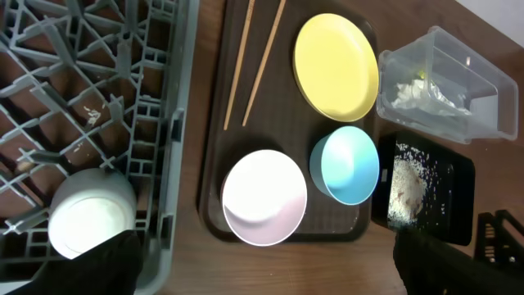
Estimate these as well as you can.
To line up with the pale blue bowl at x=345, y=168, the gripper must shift right.
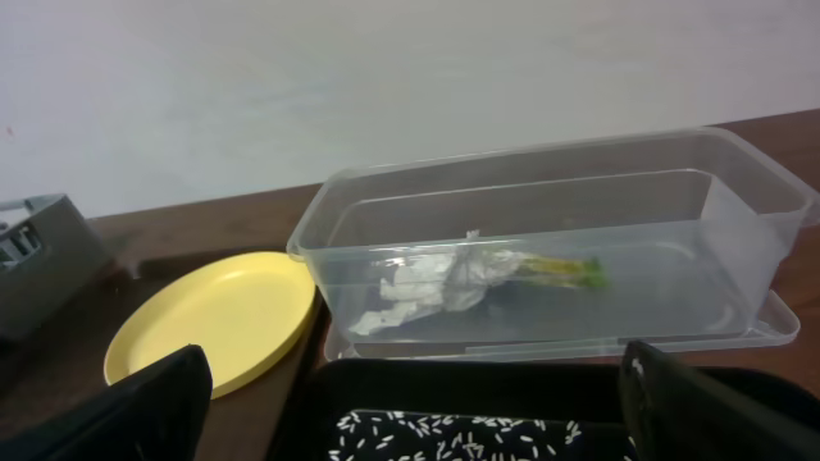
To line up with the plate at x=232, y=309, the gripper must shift left.
